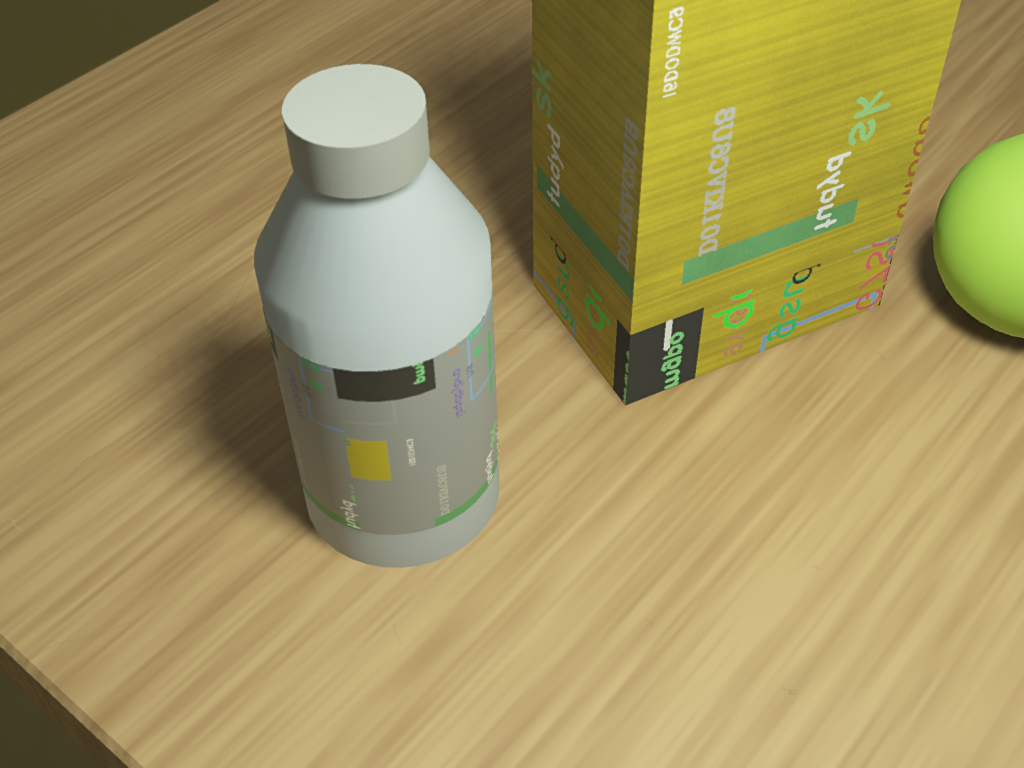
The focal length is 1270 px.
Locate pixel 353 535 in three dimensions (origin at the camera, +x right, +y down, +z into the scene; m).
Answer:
(-0.042, 0.040, 0.335)

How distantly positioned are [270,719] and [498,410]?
0.377 ft

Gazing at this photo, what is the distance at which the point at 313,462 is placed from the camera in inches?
12.64

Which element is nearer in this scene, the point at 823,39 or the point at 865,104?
the point at 823,39

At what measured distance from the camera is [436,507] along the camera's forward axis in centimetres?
32.7

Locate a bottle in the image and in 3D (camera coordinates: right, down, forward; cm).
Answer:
[381, 323], at (-2.8, -1.3, 27.6)

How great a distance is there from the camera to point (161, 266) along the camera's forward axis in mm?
427

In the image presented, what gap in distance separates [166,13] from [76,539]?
2066 mm

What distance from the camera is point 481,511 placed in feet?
1.129

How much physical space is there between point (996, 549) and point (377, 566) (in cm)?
16.7

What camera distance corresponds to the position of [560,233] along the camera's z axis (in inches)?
14.93

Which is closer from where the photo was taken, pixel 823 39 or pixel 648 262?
pixel 823 39

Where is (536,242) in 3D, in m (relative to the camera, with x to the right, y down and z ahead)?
(0.008, -0.044, 0.400)

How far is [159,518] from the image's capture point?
1.164ft

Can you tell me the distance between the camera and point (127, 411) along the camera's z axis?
0.382 m

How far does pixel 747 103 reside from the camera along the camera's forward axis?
31.7cm

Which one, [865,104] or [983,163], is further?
[983,163]

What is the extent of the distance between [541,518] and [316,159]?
0.133 meters
